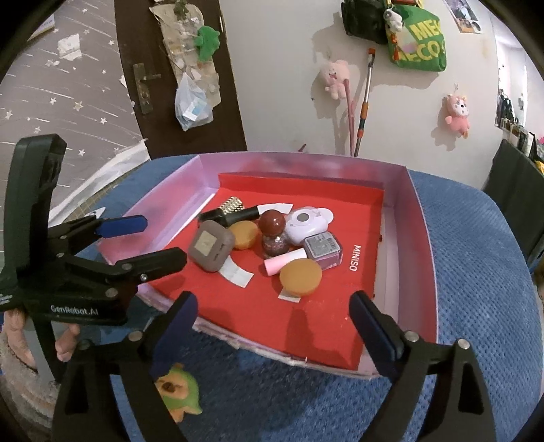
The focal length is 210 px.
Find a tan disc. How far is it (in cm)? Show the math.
Position in the image: (301, 275)
Edges: (285, 289), (317, 264)
Apparent span = sqrt((317 - 285)^2 + (289 - 264)^2) = 41 px
Actual span: about 3.7 cm
Depth = focal length * actual span / apparent span = 210 * 3.7 / 41 = 19.0 cm
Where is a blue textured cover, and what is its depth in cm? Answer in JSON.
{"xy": [252, 396], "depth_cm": 12.6}
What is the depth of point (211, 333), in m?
0.131
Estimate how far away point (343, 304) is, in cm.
17.0
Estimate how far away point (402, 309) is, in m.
0.146
